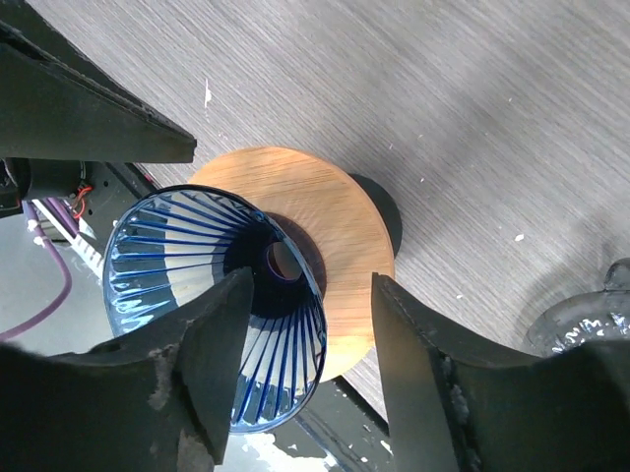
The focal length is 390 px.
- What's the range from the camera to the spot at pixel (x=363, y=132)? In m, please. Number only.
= 0.30
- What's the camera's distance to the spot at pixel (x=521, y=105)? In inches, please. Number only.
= 10
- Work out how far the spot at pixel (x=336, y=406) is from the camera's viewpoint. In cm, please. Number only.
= 36
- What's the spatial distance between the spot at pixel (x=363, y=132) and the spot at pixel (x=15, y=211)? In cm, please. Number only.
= 30
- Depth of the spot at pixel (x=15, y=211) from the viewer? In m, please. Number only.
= 0.33
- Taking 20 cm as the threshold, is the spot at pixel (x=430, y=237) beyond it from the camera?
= yes
